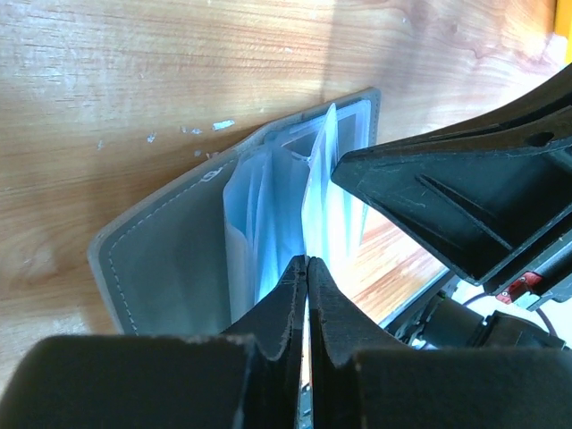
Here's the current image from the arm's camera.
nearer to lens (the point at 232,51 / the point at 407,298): the point at 232,51
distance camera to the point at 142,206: 12 cm
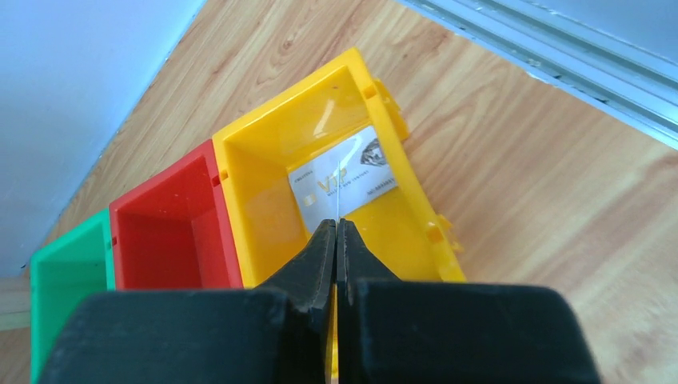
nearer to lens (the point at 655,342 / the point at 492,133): the point at 655,342
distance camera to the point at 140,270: 28 cm
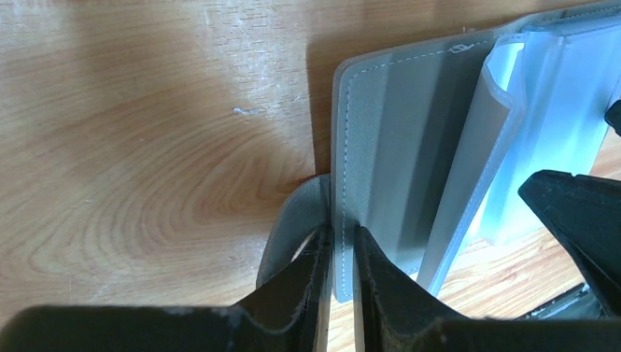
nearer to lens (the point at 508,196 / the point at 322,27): the point at 322,27
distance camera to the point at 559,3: 14 cm
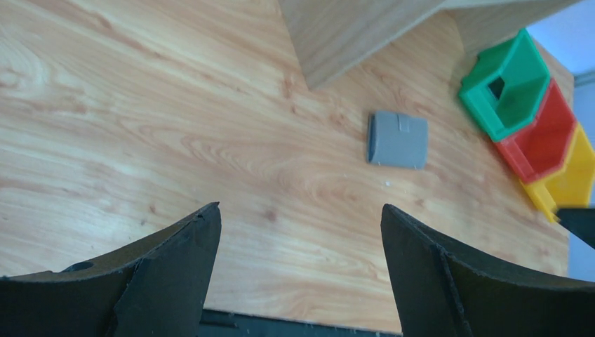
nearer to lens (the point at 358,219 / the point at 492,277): the point at 492,277
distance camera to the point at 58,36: 29 cm
